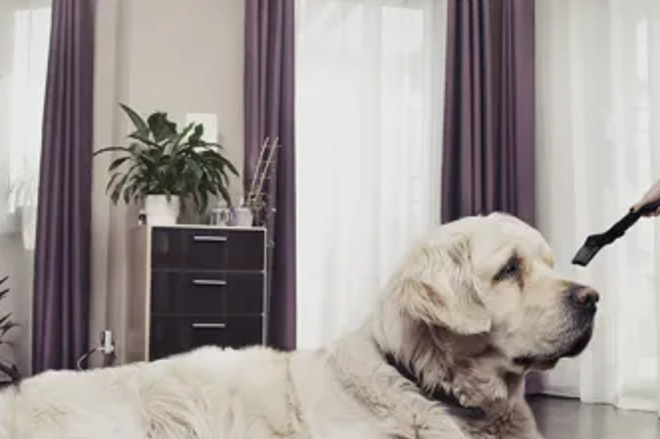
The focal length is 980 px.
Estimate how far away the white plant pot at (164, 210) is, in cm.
568.0
